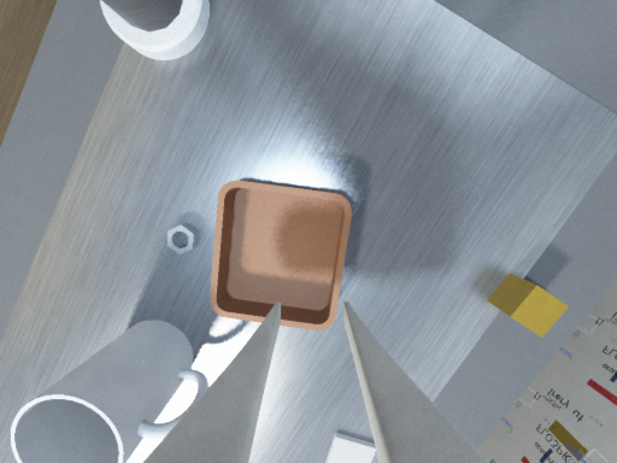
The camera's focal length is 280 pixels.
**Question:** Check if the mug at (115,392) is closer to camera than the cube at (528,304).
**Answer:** yes

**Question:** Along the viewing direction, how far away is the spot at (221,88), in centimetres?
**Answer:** It's 26.5 centimetres away.

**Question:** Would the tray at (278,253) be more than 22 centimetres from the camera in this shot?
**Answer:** yes

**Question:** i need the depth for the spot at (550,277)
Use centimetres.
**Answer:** Approximately 28.1 centimetres.

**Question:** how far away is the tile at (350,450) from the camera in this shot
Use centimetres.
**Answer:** Approximately 31.2 centimetres.

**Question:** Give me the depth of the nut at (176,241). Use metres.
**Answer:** Estimated at 0.283 metres.

